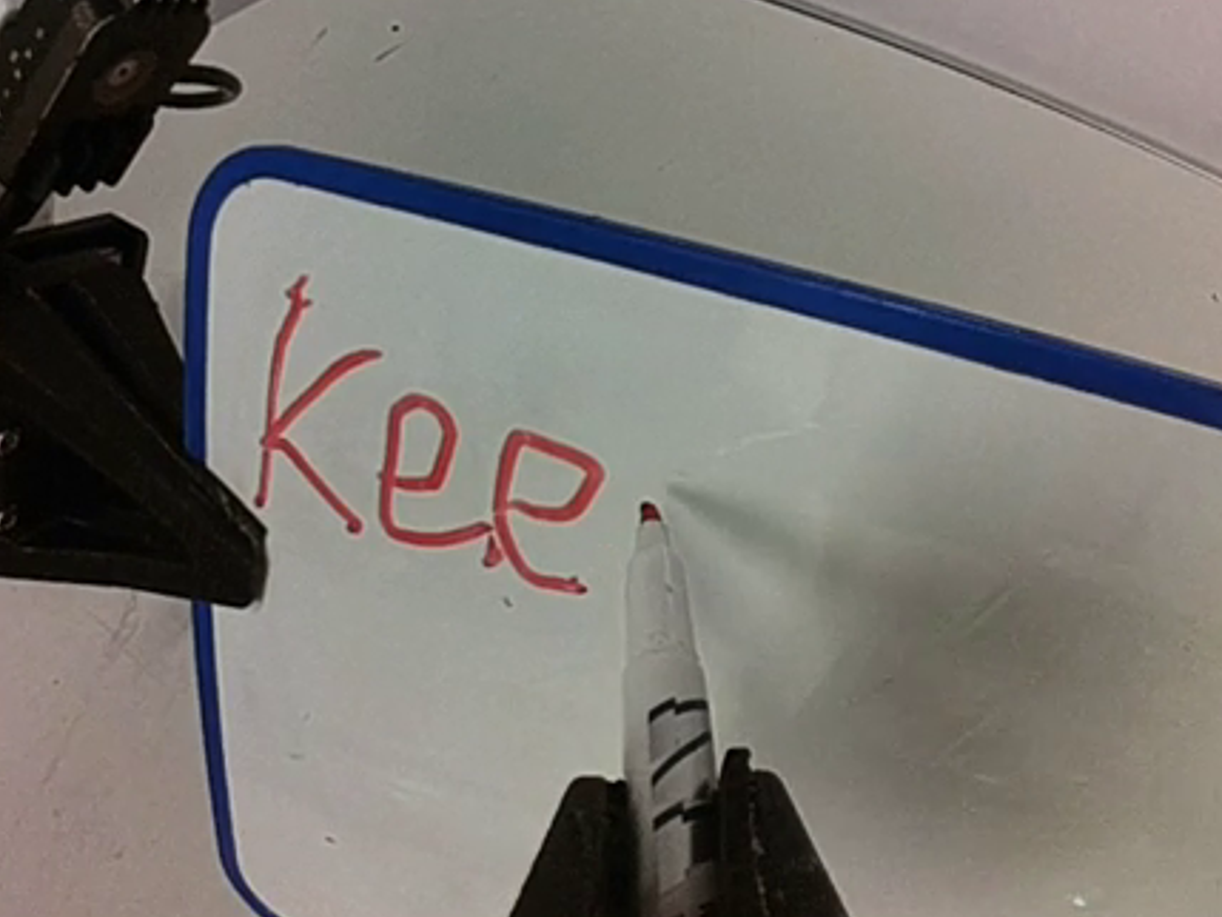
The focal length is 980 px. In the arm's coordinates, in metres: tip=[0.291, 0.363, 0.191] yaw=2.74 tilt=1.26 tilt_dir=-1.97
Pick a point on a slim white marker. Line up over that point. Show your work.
Slim white marker: at (656, 667)
Spot straight below the gripper: (691, 816)
Error right in the image ≈ -0.004 m
Error up in the image ≈ 0.020 m
Image right, in the arm's axes = (cos(yaw), sin(yaw)) = (cos(2.74), sin(2.74)) = (-0.920, 0.391)
Image up, in the arm's axes = (-sin(yaw), cos(yaw)) = (-0.391, -0.920)
Move = error right · image right + error up · image up = -0.004 · (-0.920, 0.391) + 0.020 · (-0.391, -0.920) = (-0.004, -0.020) m
Goal = tip + move = (0.291, 0.363) + (-0.004, -0.020) = (0.287, 0.343) m
Distance to move = √((-0.004)² + (-0.020)²) = 0.02040 m
Lined up already (within 0.02 m)? 0.02040 ≥ 0.02, so no
